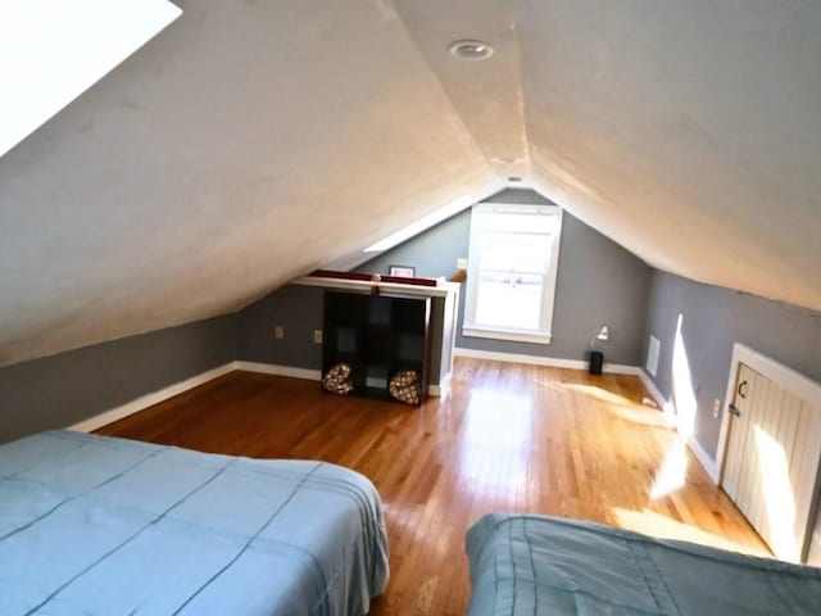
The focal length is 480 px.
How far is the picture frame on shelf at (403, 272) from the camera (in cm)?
602.0
